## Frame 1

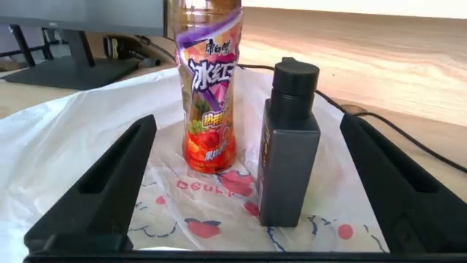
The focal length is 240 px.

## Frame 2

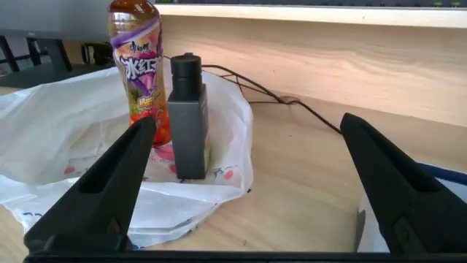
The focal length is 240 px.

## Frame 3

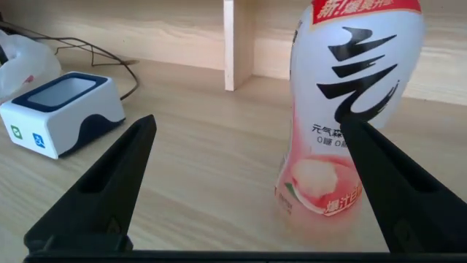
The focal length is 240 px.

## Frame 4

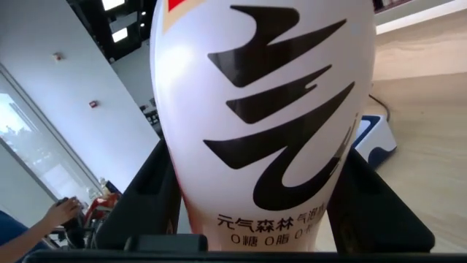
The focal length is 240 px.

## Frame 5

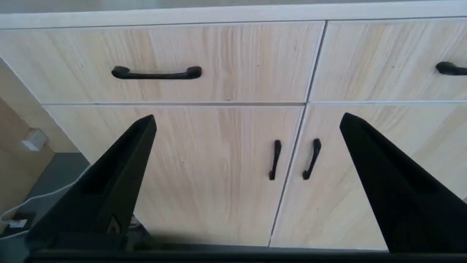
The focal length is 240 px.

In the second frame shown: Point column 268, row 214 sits 25.6 centimetres from the camera.
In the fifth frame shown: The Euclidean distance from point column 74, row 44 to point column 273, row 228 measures 89.9 centimetres.
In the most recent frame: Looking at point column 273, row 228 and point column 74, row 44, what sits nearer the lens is point column 74, row 44.
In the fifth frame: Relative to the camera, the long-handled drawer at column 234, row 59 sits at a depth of 34.4 centimetres.
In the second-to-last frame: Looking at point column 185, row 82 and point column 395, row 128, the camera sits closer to point column 185, row 82.
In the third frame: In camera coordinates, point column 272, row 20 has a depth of 45.4 centimetres.
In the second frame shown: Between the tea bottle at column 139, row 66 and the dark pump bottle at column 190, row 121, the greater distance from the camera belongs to the tea bottle.
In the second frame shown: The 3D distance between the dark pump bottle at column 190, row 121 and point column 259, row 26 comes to 35.2 centimetres.
